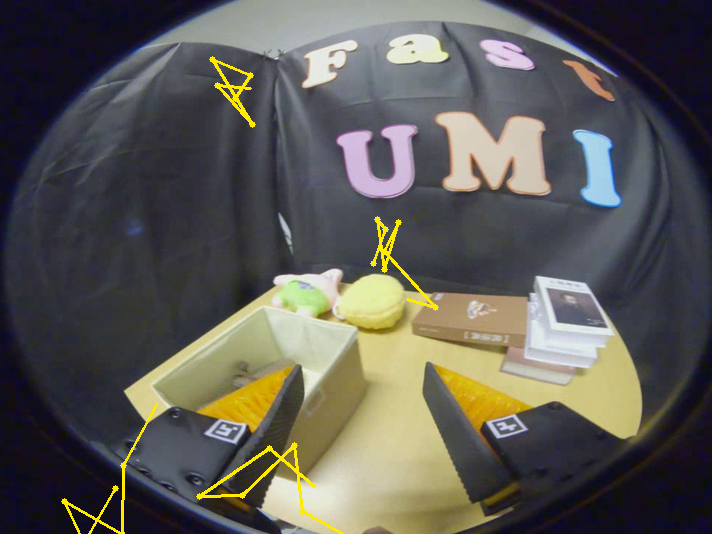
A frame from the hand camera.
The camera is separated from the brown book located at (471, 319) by 48.8 cm.
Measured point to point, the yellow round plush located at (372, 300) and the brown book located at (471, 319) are 23.3 cm apart.
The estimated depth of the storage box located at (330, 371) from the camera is 27.5 cm.
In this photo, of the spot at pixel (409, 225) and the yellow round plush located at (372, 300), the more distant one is the spot at pixel (409, 225).
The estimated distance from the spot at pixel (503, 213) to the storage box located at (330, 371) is 73.3 cm.
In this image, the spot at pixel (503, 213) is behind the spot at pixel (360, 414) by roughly 31.6 cm.
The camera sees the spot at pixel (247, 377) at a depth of 37.0 cm.
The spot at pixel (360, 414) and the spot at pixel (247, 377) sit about 21.8 cm from each other.
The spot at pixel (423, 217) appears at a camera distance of 81.5 cm.
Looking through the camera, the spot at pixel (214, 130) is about 61.9 cm away.
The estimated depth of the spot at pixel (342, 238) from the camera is 101.1 cm.
